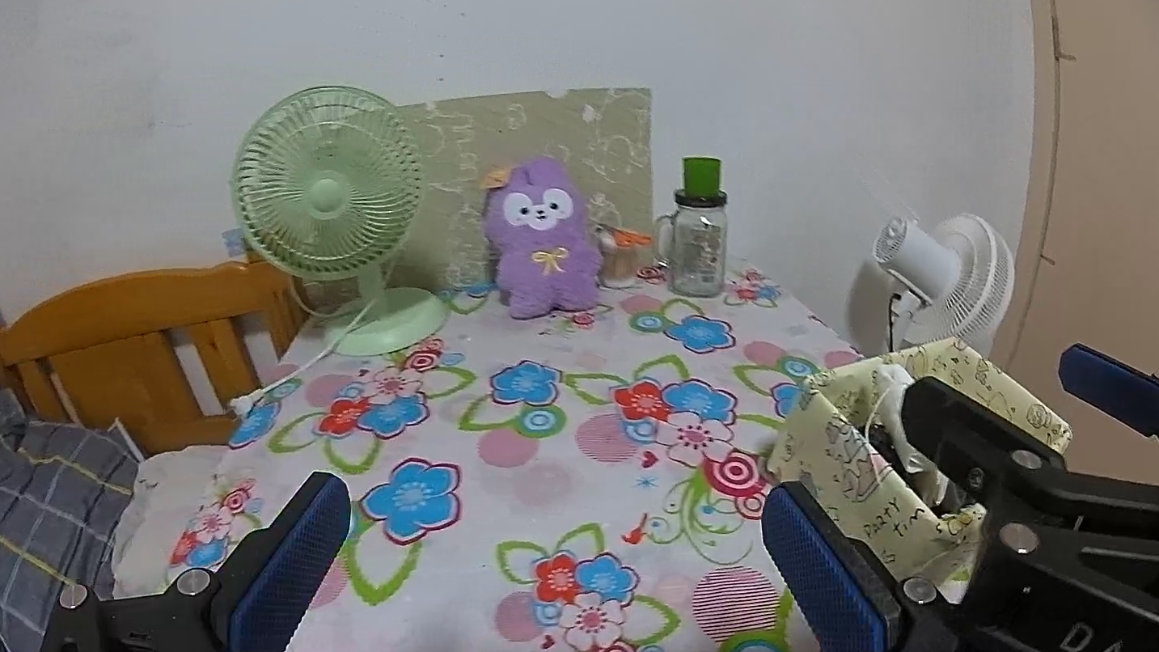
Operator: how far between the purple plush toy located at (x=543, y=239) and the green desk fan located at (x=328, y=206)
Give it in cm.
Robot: 27.1
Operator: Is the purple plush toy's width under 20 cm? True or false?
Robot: true
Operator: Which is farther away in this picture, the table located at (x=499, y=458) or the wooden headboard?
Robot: wooden headboard
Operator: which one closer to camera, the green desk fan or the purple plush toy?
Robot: green desk fan
